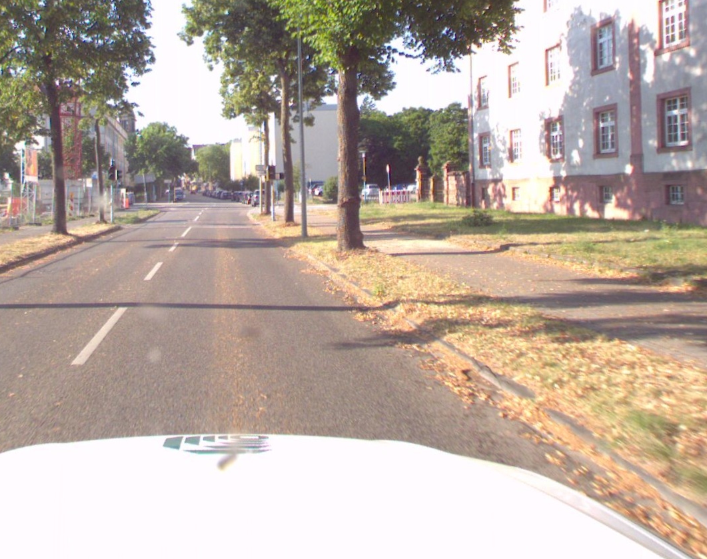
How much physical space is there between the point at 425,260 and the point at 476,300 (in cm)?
487

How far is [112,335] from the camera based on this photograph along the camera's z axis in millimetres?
6749

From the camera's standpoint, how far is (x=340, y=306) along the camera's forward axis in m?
9.05

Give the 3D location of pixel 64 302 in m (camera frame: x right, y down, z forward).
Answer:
(-4.27, 0.39, 8.99)

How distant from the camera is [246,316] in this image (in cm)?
819

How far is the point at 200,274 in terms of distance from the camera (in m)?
12.3

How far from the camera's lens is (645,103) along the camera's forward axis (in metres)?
25.2

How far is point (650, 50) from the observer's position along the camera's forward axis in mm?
24615

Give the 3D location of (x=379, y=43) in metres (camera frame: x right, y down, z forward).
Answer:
(0.55, -5.46, 15.19)

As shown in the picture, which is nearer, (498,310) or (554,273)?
(498,310)

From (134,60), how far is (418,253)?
40.2 ft

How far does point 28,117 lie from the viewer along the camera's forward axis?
18.3 m

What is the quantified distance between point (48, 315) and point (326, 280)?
509cm

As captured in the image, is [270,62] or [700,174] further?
[270,62]

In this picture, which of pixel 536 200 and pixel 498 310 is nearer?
pixel 498 310

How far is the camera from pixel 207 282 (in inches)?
435

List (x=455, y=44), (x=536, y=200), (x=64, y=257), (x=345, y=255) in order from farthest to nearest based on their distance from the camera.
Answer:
(x=536, y=200), (x=455, y=44), (x=64, y=257), (x=345, y=255)

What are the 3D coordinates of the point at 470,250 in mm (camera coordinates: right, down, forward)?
(2462, -681, 15573)

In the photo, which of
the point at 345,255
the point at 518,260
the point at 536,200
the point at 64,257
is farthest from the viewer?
the point at 536,200

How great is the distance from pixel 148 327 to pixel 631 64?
23578 mm

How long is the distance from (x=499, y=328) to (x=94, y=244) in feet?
52.9

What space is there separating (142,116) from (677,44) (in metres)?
19.5

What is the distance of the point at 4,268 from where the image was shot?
43.3 ft
